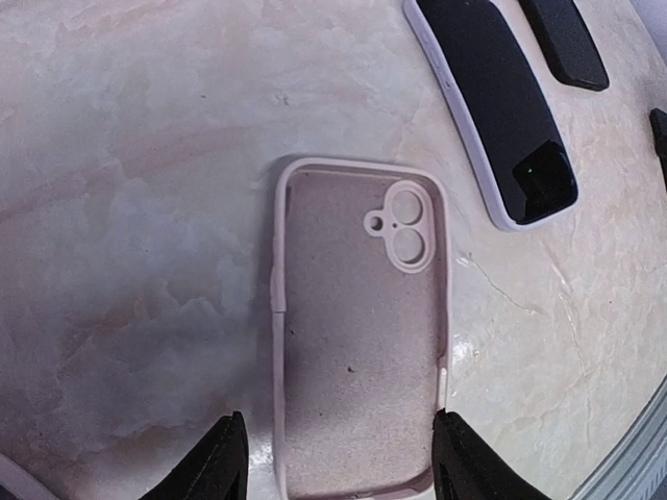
With the gripper at the image centre, which of its sides is more likely to bump the white-cased phone, right or left?
right
Would it be wrong to say the gripper is to the left of the white-cased phone in the wrist camera image?
no
